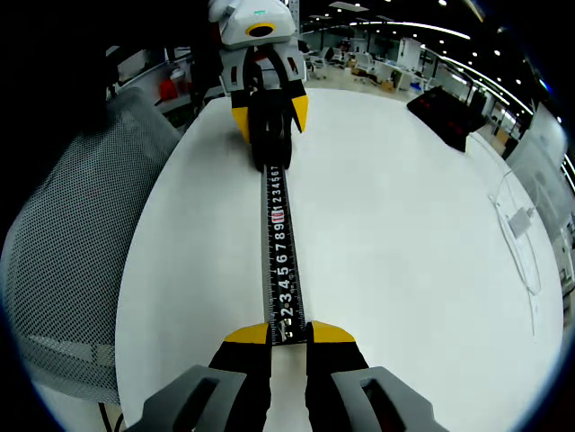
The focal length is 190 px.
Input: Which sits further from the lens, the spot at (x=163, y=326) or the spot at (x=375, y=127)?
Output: spot at (x=375, y=127)
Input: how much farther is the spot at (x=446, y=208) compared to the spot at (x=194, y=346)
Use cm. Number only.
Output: 6.5
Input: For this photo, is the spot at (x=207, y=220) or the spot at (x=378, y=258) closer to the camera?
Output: spot at (x=378, y=258)
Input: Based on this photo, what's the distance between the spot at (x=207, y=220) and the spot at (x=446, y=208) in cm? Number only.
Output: 27.3
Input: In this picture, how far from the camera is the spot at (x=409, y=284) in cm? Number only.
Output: 13.3
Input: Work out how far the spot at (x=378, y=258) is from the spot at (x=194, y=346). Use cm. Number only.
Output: 16.5
